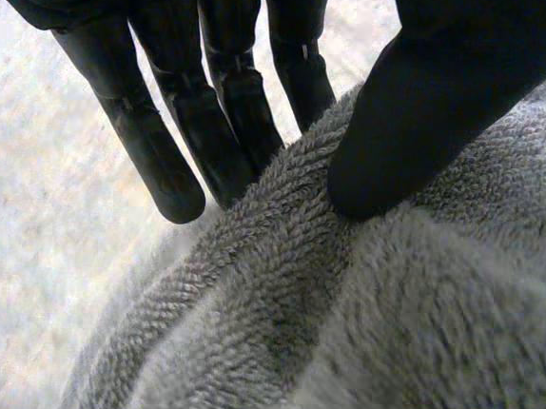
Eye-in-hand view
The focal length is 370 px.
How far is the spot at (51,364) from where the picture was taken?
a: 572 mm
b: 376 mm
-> b
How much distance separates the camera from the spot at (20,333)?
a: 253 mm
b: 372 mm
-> b
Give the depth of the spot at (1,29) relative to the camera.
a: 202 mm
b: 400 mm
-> b
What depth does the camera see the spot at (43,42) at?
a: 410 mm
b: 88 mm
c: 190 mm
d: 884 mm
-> a
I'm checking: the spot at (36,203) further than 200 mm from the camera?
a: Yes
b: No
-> a
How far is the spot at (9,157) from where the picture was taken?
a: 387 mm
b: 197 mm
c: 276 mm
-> a
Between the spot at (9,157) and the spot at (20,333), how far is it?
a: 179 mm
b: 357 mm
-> a
